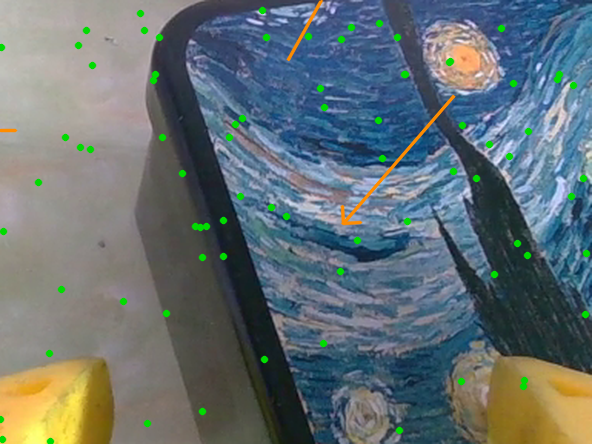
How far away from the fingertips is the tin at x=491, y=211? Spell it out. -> Four centimetres.
